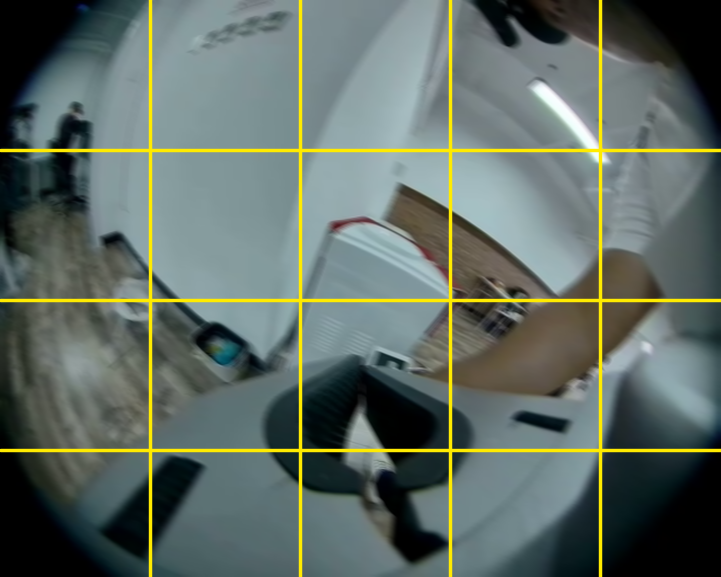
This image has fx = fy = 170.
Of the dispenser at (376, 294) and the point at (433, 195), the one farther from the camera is the point at (433, 195).
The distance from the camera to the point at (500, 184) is 201.8 cm.
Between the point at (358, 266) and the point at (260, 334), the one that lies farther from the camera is the point at (260, 334).
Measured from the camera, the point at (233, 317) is 65.6 cm away.
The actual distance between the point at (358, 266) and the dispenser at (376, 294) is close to 7.0 cm.
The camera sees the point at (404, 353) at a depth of 40.0 cm.
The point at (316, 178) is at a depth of 44.9 cm.
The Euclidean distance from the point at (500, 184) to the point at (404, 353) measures 317.6 cm.
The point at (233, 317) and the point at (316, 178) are 66.8 cm apart.
